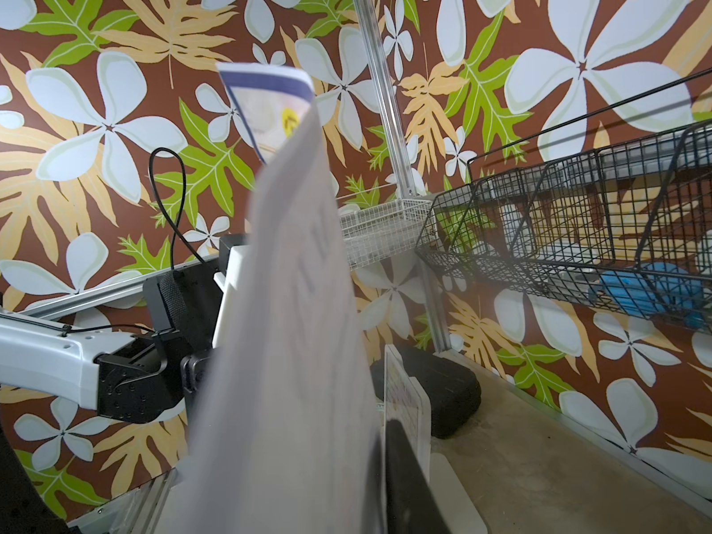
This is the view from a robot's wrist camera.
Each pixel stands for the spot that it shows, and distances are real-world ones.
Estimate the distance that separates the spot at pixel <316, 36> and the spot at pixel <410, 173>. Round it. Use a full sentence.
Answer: The estimated distance from the spot at pixel <410, 173> to the spot at pixel <316, 36> is 37 centimeters.
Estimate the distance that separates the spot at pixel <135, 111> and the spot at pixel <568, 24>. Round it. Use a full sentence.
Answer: The estimated distance from the spot at pixel <568, 24> to the spot at pixel <135, 111> is 75 centimeters.
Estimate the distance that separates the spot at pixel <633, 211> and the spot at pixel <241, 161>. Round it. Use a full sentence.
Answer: The estimated distance from the spot at pixel <241, 161> to the spot at pixel <633, 211> is 70 centimeters.
